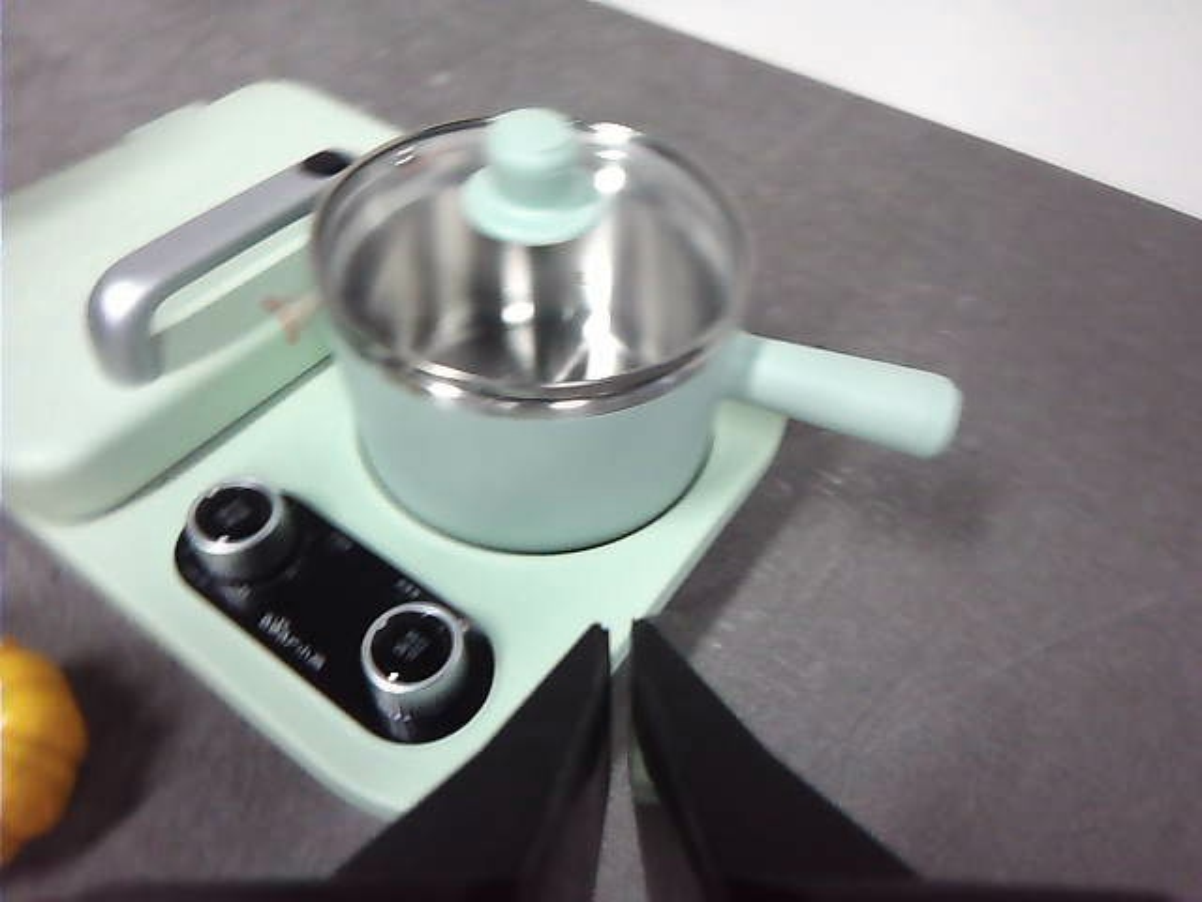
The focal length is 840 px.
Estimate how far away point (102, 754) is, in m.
0.321
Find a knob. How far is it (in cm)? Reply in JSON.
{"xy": [239, 530], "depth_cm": 30.0}
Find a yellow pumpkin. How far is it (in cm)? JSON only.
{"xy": [44, 733], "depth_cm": 28.6}
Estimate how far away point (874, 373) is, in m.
0.309
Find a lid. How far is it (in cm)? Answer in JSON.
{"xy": [519, 290], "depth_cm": 34.6}
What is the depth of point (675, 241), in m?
0.329
